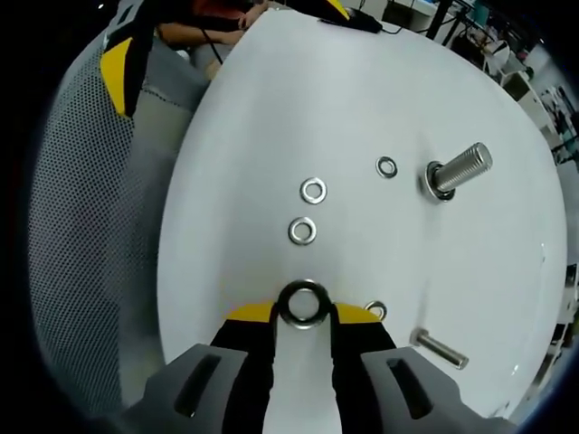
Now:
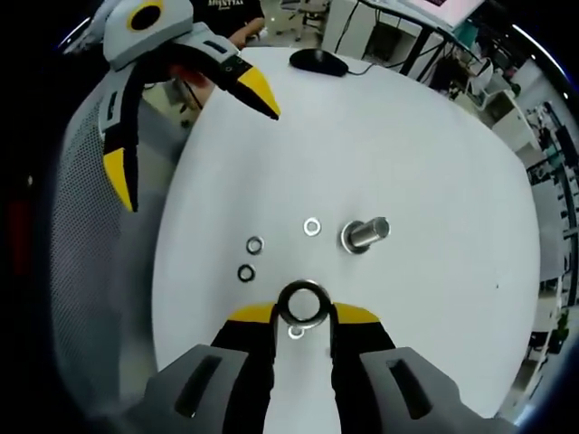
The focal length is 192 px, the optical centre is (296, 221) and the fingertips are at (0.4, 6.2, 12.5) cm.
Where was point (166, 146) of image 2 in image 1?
[182, 91]
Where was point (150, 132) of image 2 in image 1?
[164, 72]
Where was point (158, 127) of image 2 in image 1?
[175, 68]
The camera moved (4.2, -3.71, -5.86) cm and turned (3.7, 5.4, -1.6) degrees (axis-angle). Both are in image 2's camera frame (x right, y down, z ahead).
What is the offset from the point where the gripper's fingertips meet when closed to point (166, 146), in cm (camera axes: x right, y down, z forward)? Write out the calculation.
Same point in image 1: (182, 91)
Lens distortion: too large to triangulate
Depth by eye ≈ 20.5 cm
Right of the camera ≈ -17.9 cm
Down from the camera ≈ -10.3 cm
Offset = (right, down, depth) − fingertips = (-17.9, -10.3, 20.5) − (0.4, 6.2, 12.5) = (-18.3, -16.5, 8.0) cm
Between the fingers? no
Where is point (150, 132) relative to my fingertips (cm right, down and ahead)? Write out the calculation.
Same point in image 1: (164, 72)
Lens distortion: too large to triangulate
Depth by eye ≈ 17.4 cm
Right of the camera ≈ -18.7 cm
Down from the camera ≈ -11.5 cm
Offset = (right, down, depth) − fingertips = (-18.7, -11.5, 17.4) − (0.4, 6.2, 12.5) = (-19.1, -17.7, 4.9) cm
Between the fingers? no
